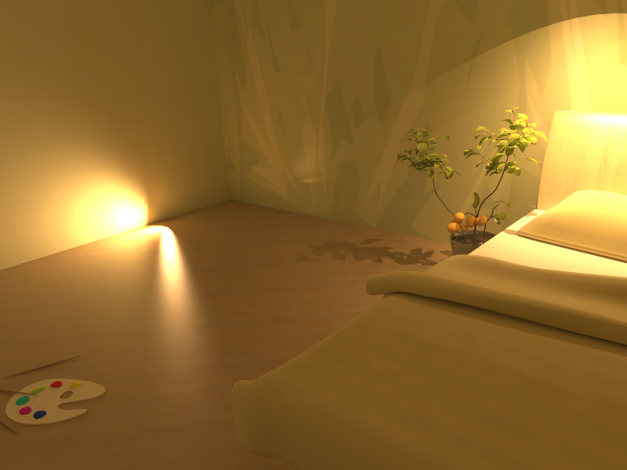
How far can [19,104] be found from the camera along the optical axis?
138 inches

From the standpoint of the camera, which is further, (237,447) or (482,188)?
(482,188)

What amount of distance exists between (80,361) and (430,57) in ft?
8.50

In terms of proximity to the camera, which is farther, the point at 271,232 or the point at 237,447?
the point at 271,232

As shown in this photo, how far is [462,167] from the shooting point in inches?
134

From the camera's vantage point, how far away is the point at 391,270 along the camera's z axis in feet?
10.6

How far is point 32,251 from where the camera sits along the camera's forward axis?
3732mm

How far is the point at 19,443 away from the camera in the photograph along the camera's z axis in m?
1.94

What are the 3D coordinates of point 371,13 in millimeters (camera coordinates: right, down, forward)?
(376, -1441, 3524)

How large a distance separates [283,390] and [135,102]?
329cm

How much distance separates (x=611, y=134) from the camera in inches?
107

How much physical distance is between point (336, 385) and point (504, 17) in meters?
2.44

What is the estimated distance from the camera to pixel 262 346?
98.1 inches

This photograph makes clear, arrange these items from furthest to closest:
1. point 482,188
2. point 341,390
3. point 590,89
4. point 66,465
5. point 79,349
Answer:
point 482,188, point 590,89, point 79,349, point 66,465, point 341,390

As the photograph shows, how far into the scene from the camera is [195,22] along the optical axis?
4.40 metres

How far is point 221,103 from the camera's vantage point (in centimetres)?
472

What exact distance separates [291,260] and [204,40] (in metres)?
2.18

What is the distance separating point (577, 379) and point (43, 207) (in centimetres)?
349

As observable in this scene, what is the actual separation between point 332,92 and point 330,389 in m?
2.86

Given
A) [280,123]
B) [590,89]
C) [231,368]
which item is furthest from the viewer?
[280,123]

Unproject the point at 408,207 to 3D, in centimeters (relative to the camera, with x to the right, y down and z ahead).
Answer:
(66, -19, 376)

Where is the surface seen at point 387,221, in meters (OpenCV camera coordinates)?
(0.53, -0.10, 3.91)

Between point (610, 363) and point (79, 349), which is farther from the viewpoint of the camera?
point (79, 349)
